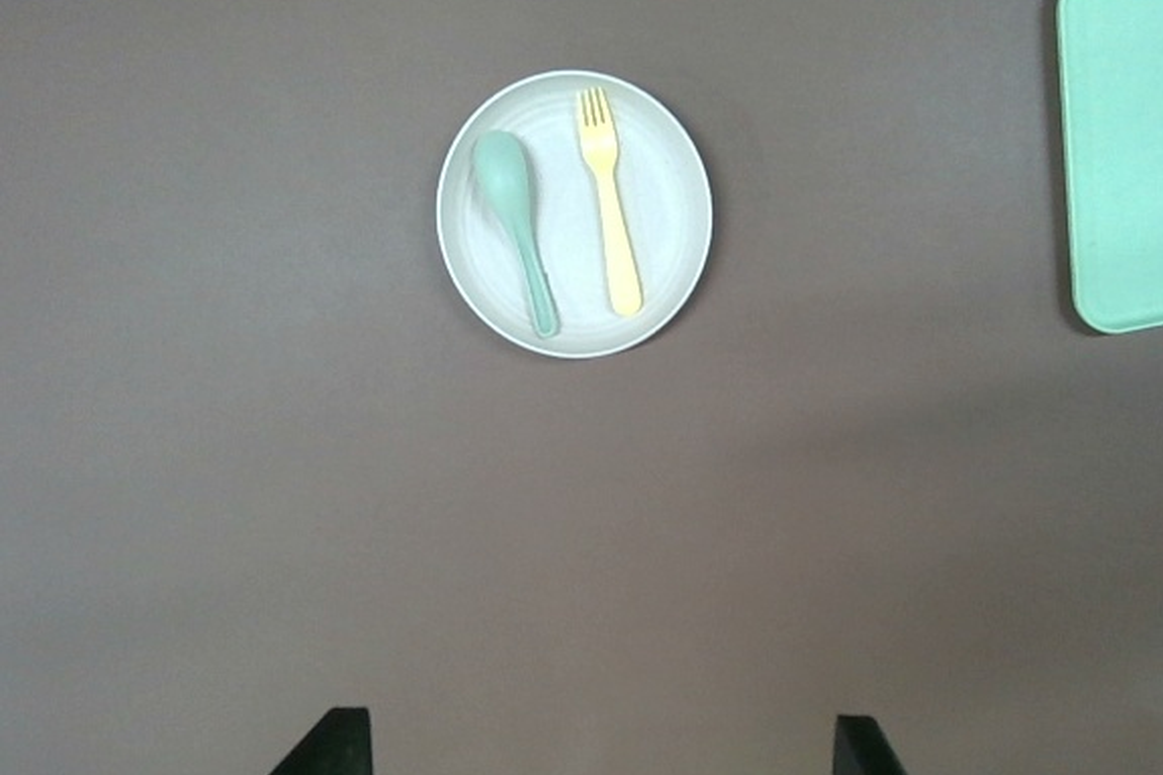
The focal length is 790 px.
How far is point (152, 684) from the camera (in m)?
0.667
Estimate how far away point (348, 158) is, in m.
0.571
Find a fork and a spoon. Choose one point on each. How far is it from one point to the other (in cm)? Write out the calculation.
Fork: at (609, 205), depth ~ 57.4 cm
Spoon: at (518, 213), depth ~ 56.8 cm
Offset across the image ~ 6.6 cm
Depth offset = 57.4 - 56.8 = 0.6 cm
Distance = sqrt(offset across the image**2 + depth offset**2) = sqrt(6.6**2 + 0.6**2) = 6.6 cm
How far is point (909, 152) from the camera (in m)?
0.573
